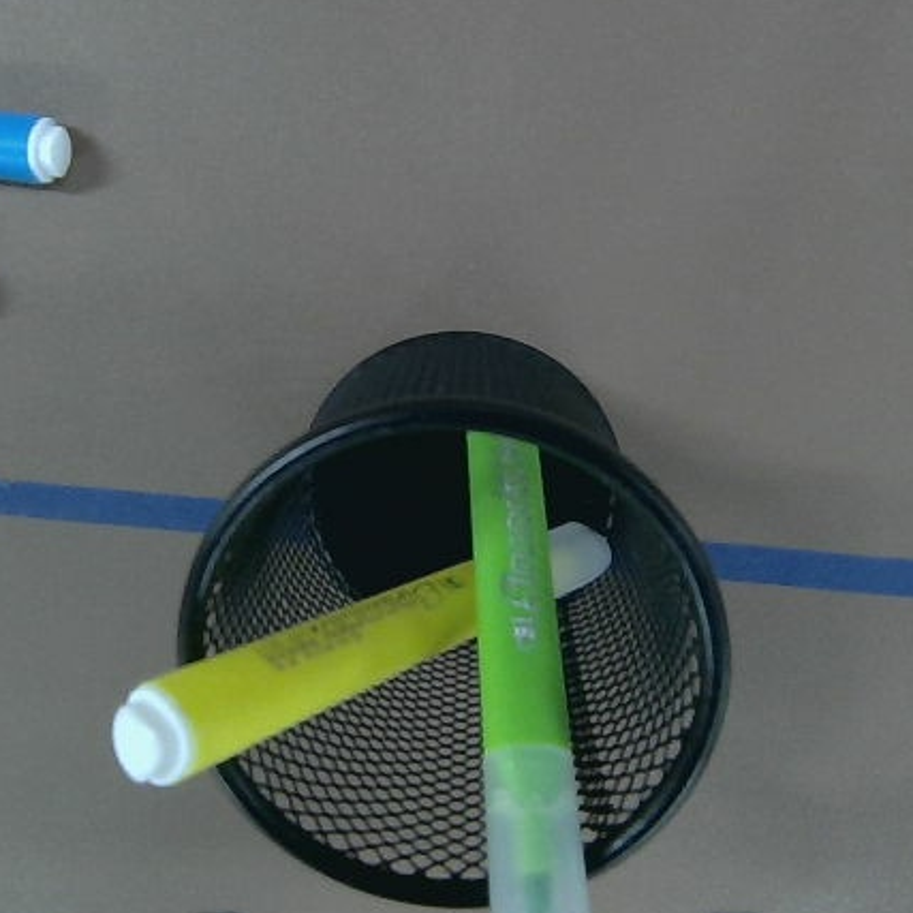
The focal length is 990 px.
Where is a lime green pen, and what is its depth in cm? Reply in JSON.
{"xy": [537, 869], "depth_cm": 15.5}
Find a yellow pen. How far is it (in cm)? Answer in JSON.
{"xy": [212, 708], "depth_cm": 14.9}
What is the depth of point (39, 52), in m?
0.238
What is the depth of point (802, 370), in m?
0.238
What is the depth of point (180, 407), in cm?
25.5
